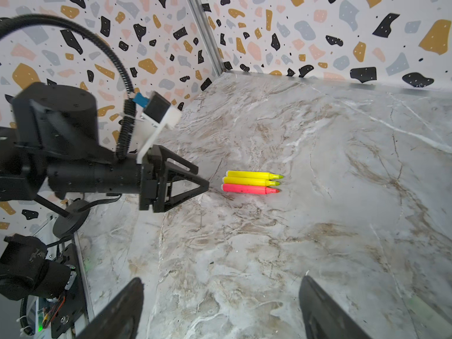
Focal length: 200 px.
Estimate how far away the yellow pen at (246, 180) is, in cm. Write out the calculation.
Real size ~ 11.9 cm
Edges: (222, 179), (279, 183)
Apparent size = sqrt((279 - 222)**2 + (183 - 179)**2) = 57 px
Depth = focal length * real size / apparent size = 200 * 11.9 / 57 = 41.8 cm
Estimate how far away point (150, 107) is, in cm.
26.0
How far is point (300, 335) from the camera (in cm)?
24.5
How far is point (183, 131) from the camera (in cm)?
64.2
